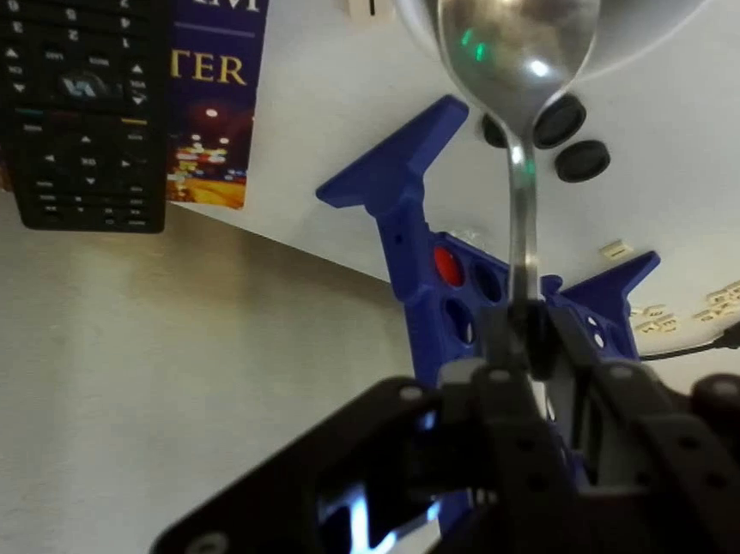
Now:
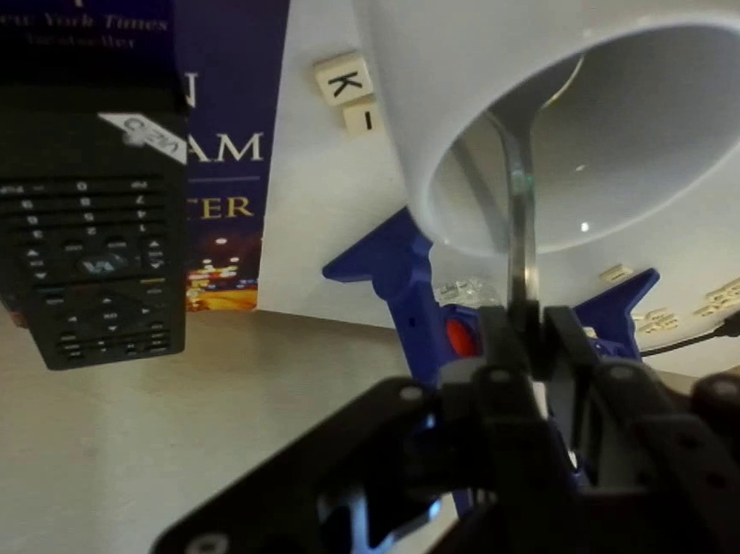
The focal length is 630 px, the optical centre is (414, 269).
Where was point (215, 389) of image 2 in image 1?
[196, 310]
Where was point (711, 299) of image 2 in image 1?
[711, 301]
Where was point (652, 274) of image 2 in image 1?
[652, 257]
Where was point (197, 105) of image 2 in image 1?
out of view
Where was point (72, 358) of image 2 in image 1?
[48, 215]
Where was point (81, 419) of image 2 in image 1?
[55, 308]
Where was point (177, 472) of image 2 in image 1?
[145, 380]
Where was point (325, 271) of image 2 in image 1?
[319, 192]
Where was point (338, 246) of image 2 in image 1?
[335, 164]
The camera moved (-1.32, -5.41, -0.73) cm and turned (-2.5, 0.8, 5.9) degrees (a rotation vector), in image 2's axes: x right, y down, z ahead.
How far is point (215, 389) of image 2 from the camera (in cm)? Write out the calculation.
Same point in image 1: (196, 310)
Lens distortion: small
Corrected for the turn = (196, 310) rotated by (2.5, -0.8, -5.9) degrees = (191, 305)
Parallax in y = 305 - 389 = -84 px
Pixels from centre = 305 - 269 = 36 px
Depth = (focal length * move down - pixels from centre * move ahead) / parallax = (630 * (-5.41) - 36 * (-0.73)) / (-84) = (-3408.3 - (-26.28)) / (-84) = -3382.02 / (-84) = 40.3 cm
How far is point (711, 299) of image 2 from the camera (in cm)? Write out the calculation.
Same point in image 1: (711, 301)
Lens distortion: small
Corrected for the turn = (711, 301) rotated by (2.5, -0.8, -5.9) degrees = (701, 243)
Parallax in y = 243 - 299 = -56 px
Pixels from centre = 243 - 269 = -26 px
Depth = (focal length * move down - pixels from centre * move ahead) / parallax = (630 * (-5.41) - (-26) * (-0.73)) / (-56) = (-3408.3 - 18.98) / (-56) = -3427.28 / (-56) = 61.2 cm
